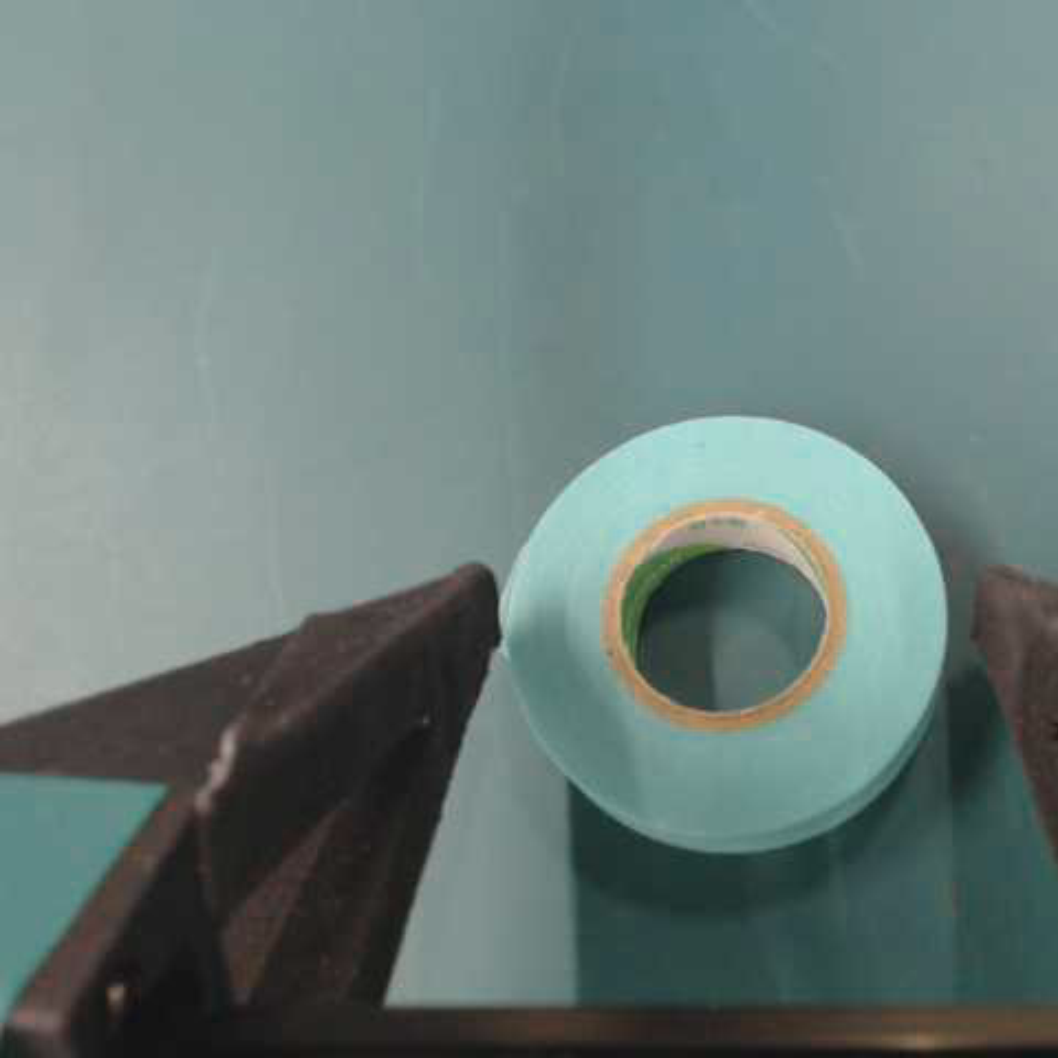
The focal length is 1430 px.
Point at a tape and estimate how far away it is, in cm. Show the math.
Position in the image: (761, 776)
Endpoints: (576, 786), (885, 477)
Span in the image = √((885 − 576)² + (786 − 477)²) = 437 px
Actual span ≈ 5.3 cm
Distance = focal length × actual span ÷ span in the image = 1430 × 5.3 ÷ 437 = 17.3 cm
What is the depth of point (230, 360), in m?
0.206
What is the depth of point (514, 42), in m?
0.221
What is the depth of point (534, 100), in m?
0.216
